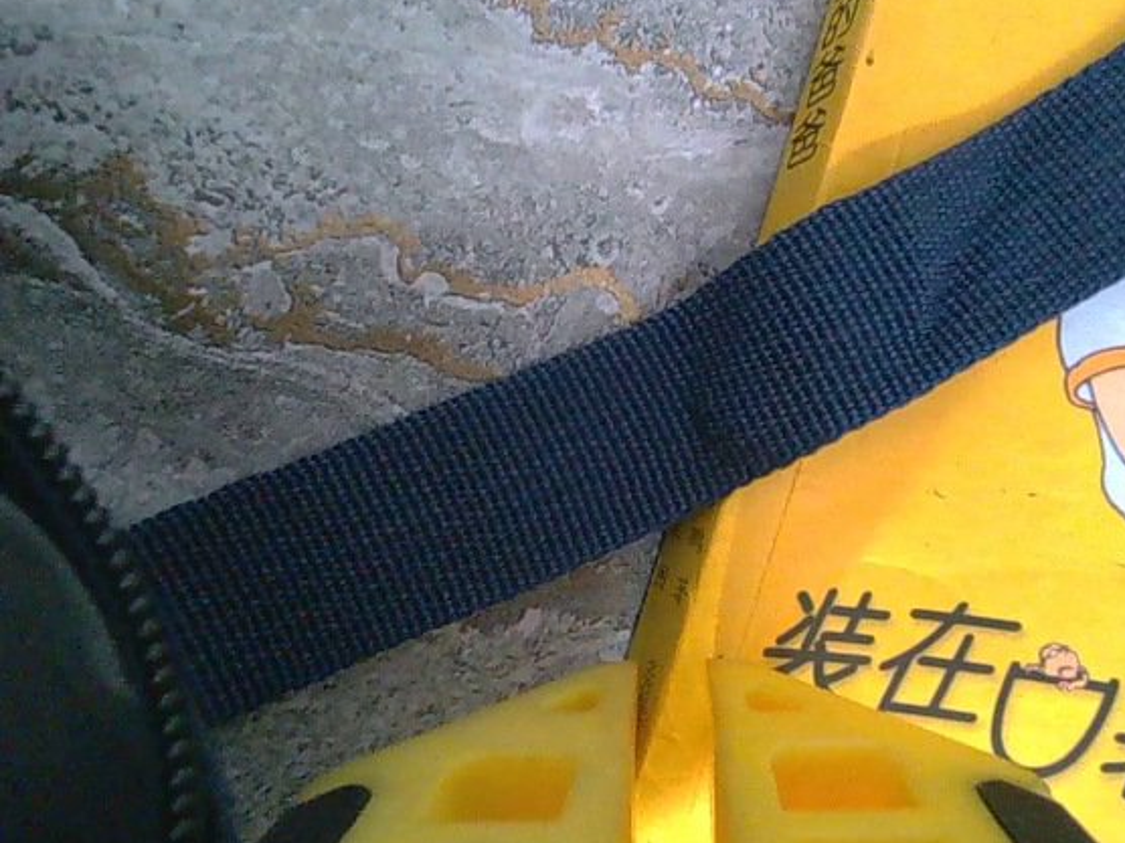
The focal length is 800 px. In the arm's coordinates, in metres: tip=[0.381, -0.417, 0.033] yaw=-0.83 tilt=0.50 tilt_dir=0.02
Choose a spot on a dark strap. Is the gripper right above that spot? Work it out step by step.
Dark strap: pixel (326, 558)
Going straight down, the gripper lands at: (668, 706)
Offset right in the image ≈ -0.036 m
Offset up in the image ≈ 0.020 m
Image right, in the arm's axes = (cos(yaw), sin(yaw)) = (cos(-0.83), sin(-0.83)) = (0.675, -0.738)
Image up, in the arm's axes = (-sin(yaw), cos(yaw)) = (0.738, 0.675)
Move = offset right × image right + offset up × image up = -0.036 × (0.675, -0.738) + 0.020 × (0.738, 0.675) = (-0.010, 0.040) m
New position = tip + move = (0.381, -0.417) + (-0.010, 0.040) = (0.371, -0.377) m
Distance to move = √((-0.010)² + 0.040²) = 0.041 m
Lined up (within 0.02 m)? 0.041 ≥ 0.02, so no
